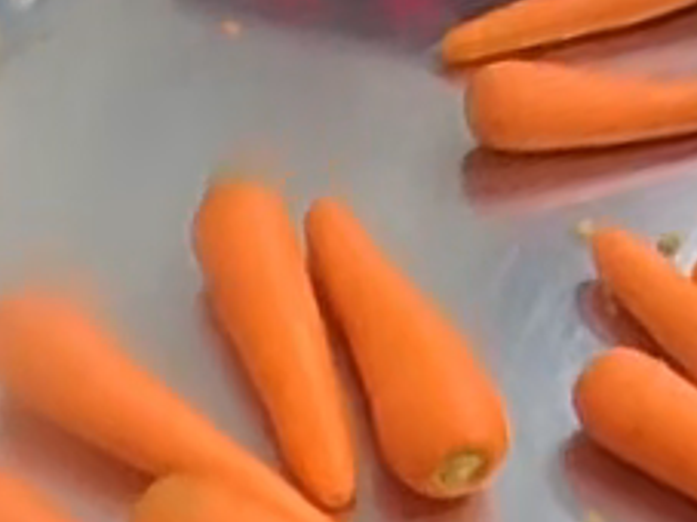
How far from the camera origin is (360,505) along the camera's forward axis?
0.755m

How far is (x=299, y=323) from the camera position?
756 millimetres

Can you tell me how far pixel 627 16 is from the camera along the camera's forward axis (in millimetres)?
974

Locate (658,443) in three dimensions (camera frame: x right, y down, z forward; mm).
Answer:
(124, 73, 726)

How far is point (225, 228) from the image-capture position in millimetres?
793

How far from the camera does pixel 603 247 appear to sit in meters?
0.827

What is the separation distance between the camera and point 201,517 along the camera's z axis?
683 mm

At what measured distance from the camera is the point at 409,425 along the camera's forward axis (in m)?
0.713

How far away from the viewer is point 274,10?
1.109 m

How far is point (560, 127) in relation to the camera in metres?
0.890

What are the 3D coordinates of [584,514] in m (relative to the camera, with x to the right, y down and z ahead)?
(0.094, 0.101, 0.725)
